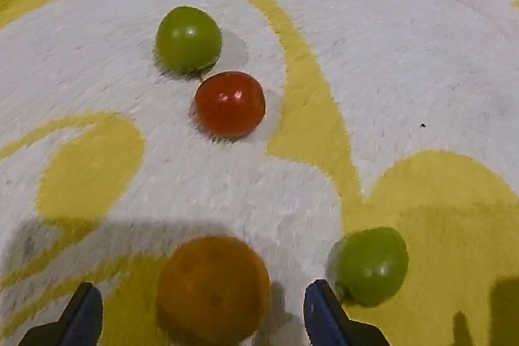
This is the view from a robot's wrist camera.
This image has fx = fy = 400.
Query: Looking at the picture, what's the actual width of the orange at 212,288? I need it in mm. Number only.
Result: 37
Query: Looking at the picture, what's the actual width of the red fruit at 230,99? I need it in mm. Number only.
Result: 28
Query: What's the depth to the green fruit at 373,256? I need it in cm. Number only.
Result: 13.5
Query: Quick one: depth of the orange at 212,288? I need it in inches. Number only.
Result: 4.8
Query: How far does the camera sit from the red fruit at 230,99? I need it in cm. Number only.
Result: 15.3
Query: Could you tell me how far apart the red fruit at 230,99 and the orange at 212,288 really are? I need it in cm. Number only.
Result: 7.4
